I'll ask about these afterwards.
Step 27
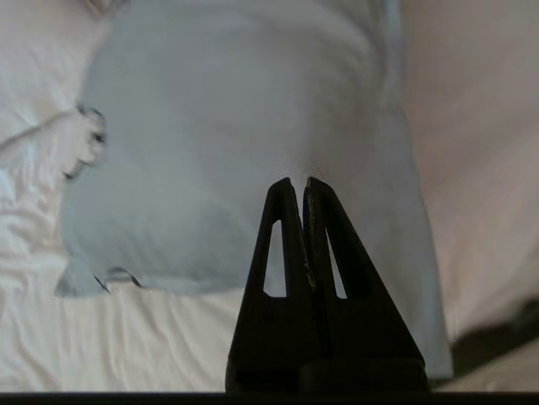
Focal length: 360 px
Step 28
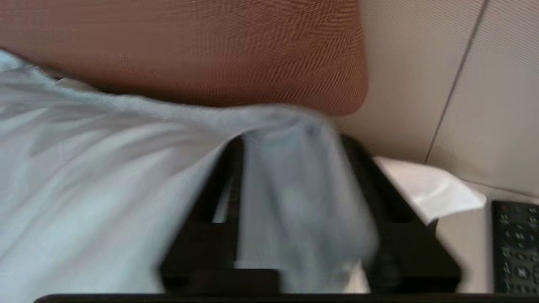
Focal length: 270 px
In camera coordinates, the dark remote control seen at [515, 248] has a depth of 305 millimetres.
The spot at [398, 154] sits 325 millimetres from the camera.
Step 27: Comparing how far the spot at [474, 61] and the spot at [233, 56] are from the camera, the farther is the spot at [474, 61].
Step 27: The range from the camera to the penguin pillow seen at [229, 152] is 194 millimetres.
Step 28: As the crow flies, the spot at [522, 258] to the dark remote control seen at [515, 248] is 10 millimetres.
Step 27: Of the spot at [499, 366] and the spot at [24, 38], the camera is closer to the spot at [499, 366].
